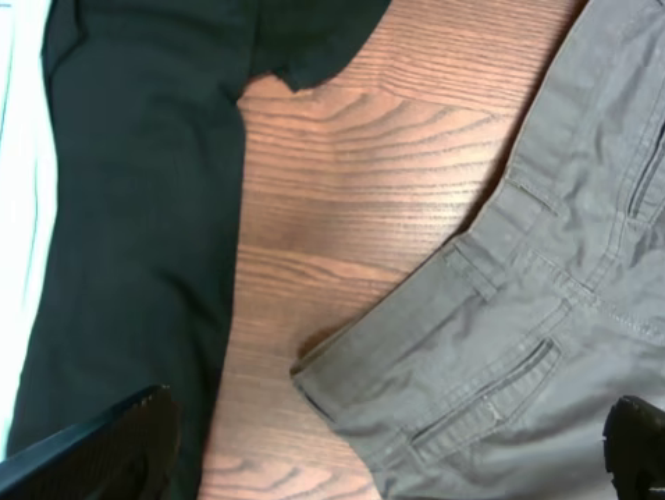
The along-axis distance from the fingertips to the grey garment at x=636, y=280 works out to 8.8in.
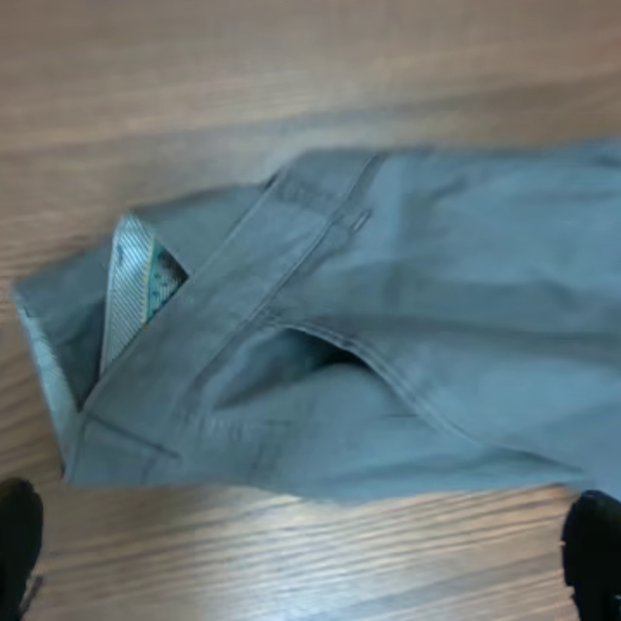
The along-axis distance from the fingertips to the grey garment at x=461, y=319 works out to 8.3in.
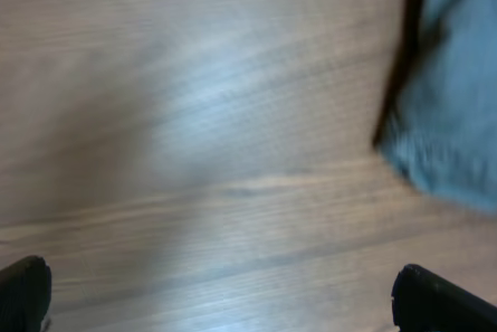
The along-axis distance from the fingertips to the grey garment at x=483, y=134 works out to 8.1in.
